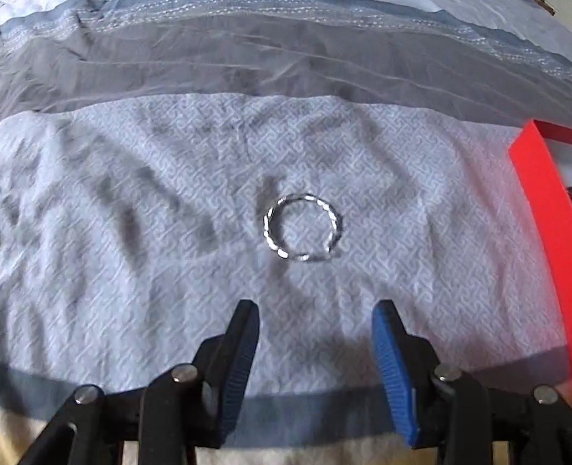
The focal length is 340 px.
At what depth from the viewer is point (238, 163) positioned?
0.189 metres

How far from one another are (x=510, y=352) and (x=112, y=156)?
0.253 metres

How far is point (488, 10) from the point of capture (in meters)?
0.428

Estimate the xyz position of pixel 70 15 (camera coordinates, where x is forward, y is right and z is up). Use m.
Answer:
(0.292, -0.274, 0.258)

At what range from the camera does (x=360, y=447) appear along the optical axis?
122 mm

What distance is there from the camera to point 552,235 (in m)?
0.171

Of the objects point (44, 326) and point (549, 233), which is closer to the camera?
point (44, 326)

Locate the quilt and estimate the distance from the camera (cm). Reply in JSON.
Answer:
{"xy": [100, 192], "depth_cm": 16.9}

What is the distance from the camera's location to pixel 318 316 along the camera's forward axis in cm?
15.1

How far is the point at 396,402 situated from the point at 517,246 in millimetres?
158

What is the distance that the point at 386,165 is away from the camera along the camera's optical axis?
198mm

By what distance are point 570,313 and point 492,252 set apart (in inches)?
2.69

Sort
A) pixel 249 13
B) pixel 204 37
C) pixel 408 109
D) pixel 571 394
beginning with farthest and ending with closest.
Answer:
pixel 249 13 → pixel 204 37 → pixel 408 109 → pixel 571 394

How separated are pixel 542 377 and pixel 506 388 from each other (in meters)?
0.030

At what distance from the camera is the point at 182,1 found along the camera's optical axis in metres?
0.309

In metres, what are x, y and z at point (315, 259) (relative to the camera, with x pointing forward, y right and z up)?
(0.165, 0.014, -0.013)

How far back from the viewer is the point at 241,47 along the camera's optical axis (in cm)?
25.0

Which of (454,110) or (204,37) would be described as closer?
(454,110)
